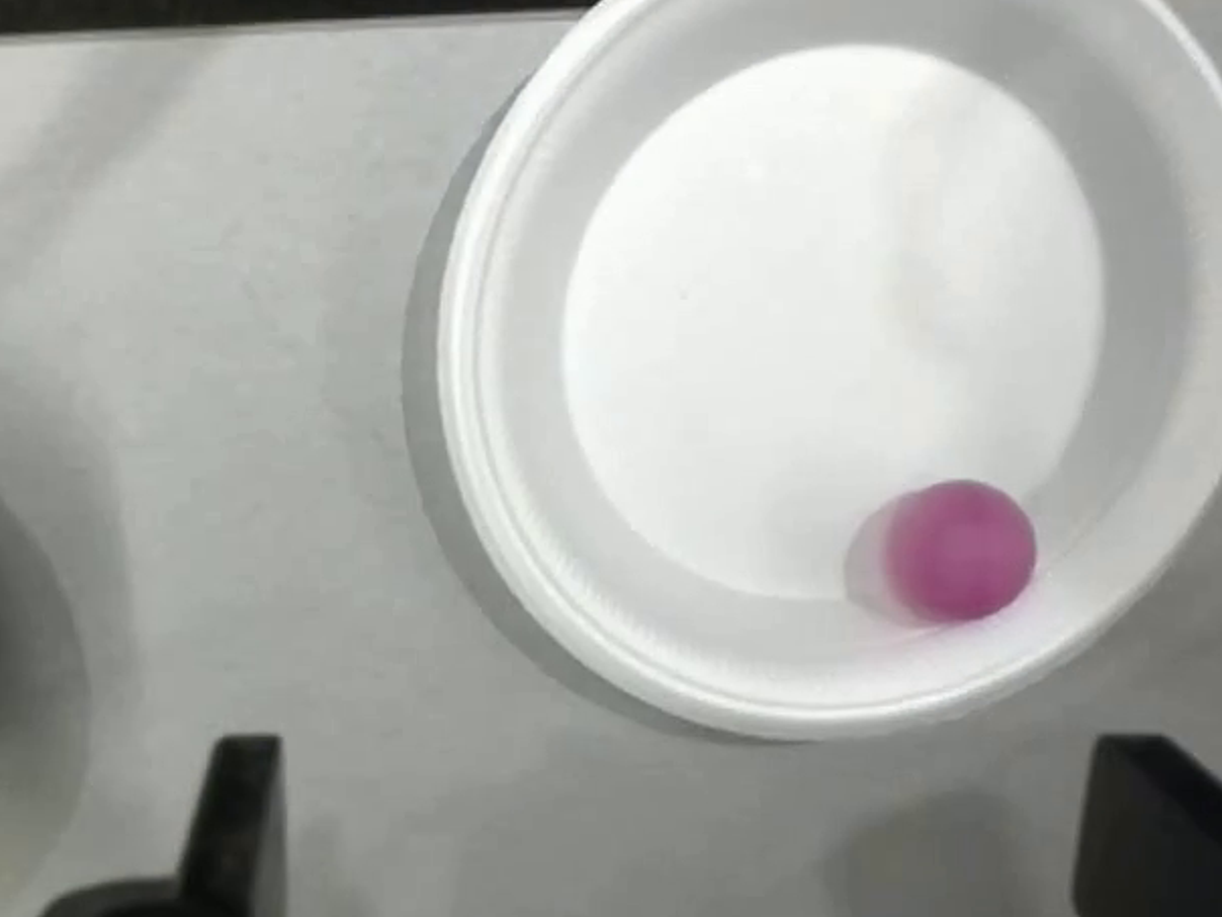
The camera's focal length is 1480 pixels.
Width of the purple ball at [959, 549] greater than 1 in? (yes/no) Answer: Yes
Along the viewing direction, how far away is the white plate at [830, 290]? Answer: 16.8 in
